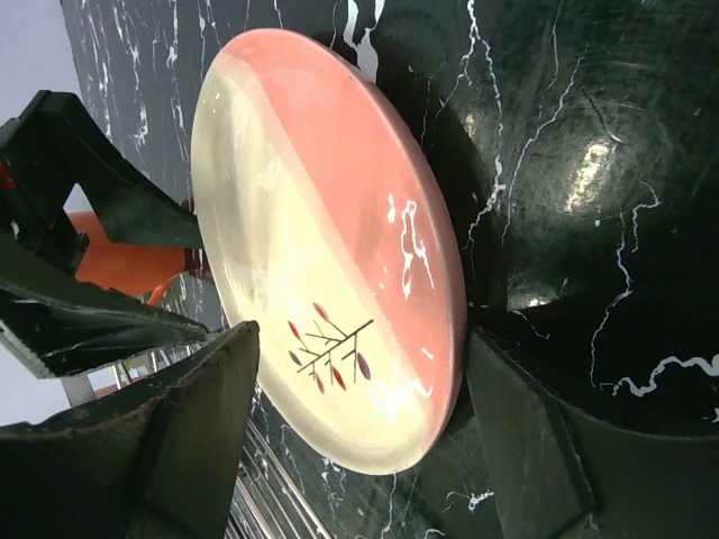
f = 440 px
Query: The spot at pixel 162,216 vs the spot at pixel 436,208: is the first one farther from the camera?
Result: yes
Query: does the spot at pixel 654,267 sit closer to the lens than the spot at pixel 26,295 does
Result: yes
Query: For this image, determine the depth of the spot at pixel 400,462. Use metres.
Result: 0.188 metres from the camera.
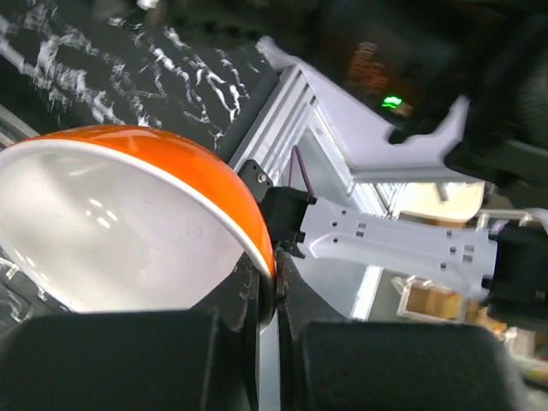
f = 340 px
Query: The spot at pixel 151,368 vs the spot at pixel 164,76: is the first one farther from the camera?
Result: no
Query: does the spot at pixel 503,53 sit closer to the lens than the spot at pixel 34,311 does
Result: no
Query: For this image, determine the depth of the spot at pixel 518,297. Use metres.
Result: 0.294 metres from the camera.
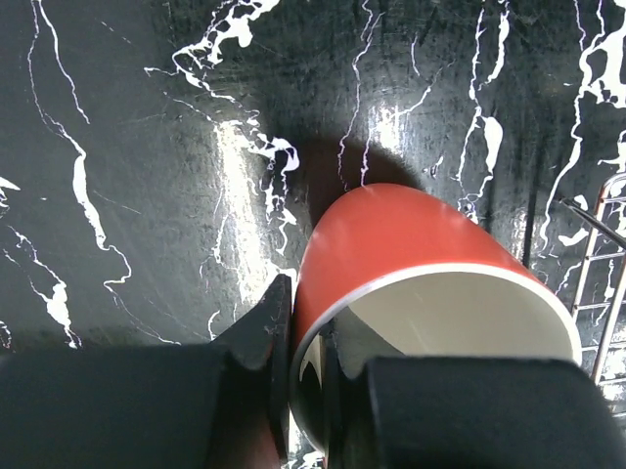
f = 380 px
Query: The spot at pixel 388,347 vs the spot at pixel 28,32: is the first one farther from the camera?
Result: no
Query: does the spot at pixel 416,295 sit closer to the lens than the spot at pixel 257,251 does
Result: yes
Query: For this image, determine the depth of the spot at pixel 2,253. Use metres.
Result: 0.192 metres from the camera.
